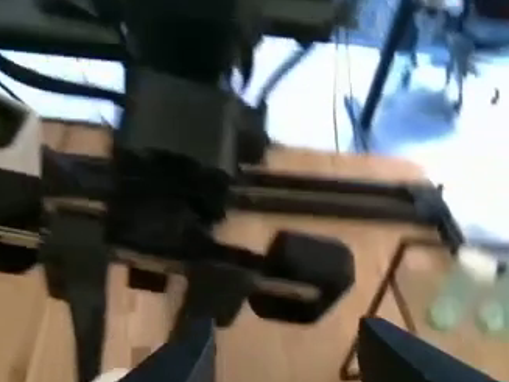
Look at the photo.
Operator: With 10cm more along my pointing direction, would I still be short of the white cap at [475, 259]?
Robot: Yes.
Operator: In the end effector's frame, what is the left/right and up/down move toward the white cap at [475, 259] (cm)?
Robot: In the end effector's frame, pointing the fingers straight at the white cap at [475, 259] calls for a shift of 13.9cm right and 6.6cm down.
